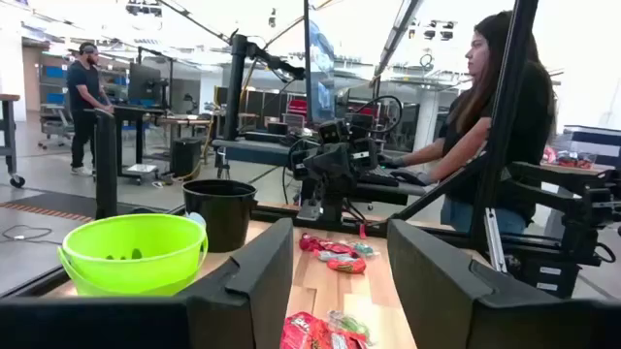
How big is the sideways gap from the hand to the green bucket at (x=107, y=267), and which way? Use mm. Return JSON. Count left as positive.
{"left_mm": 208}

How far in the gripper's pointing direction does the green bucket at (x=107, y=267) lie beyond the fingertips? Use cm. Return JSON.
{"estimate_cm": 15.4}

